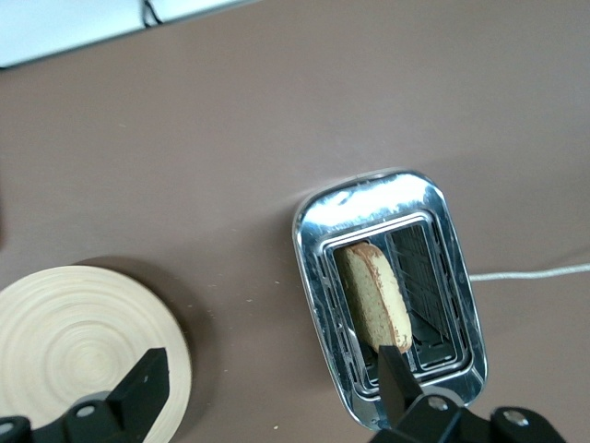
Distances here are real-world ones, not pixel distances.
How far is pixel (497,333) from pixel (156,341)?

49.6 centimetres.

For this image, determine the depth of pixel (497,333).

52.9 centimetres.

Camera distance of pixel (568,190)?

52.1 centimetres.

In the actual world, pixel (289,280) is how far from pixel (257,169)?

16.5 centimetres.

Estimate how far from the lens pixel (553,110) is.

51.4 centimetres.

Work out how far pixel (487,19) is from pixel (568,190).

27.5 centimetres.

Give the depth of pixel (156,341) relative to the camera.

49.0 centimetres.

